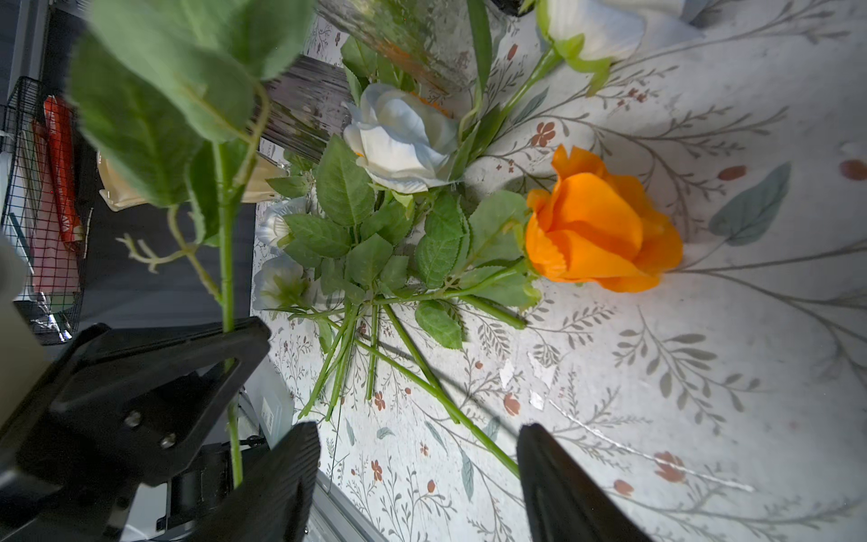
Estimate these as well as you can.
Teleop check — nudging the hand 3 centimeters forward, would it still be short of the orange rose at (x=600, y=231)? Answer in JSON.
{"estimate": true}
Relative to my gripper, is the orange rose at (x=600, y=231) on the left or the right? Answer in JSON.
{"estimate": "right"}
